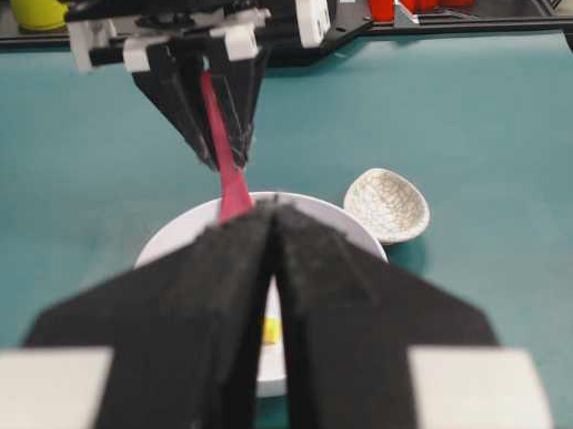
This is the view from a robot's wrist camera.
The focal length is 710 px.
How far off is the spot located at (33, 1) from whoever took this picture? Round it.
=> 30 in.
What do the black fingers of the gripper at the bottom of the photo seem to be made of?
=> Plastic or rubber
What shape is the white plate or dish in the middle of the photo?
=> The white dish is round.
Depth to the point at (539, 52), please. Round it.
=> 28 in.
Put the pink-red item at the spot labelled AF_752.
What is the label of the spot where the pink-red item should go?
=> AF_752
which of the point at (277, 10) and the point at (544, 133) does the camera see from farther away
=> The point at (544, 133).
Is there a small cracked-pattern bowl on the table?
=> Yes, a small bowl with a cracked pattern is on the table.
